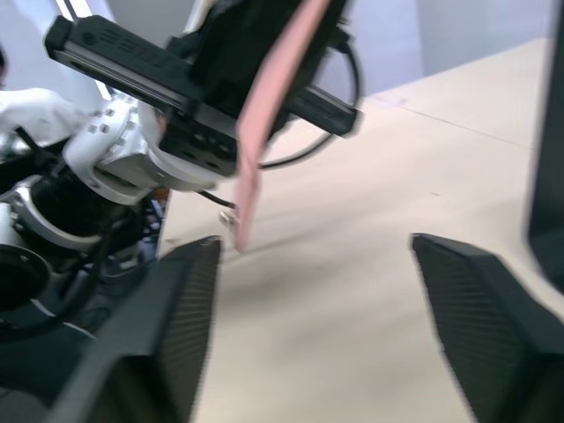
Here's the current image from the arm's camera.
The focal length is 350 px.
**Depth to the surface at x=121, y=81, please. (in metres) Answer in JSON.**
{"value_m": 0.124}

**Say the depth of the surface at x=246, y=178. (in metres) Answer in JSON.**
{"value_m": 0.096}

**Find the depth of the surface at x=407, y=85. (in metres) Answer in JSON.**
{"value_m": 0.647}

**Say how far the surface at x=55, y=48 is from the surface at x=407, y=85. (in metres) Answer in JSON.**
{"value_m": 0.643}

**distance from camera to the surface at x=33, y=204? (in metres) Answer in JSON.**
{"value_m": 0.231}

